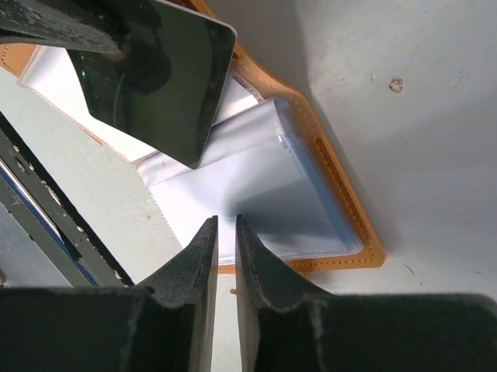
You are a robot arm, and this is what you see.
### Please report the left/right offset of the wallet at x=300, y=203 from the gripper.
Maybe 2.9 cm right.

